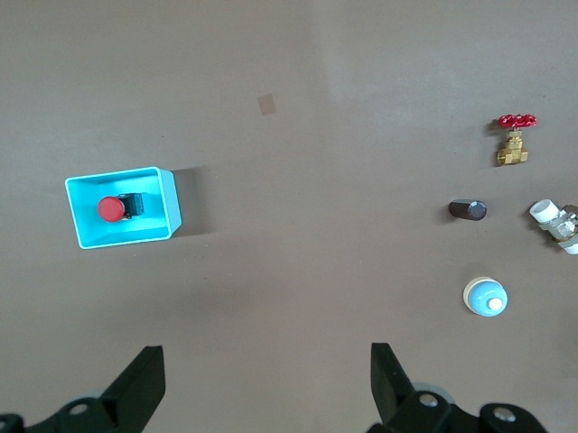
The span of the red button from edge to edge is 38 millimetres.
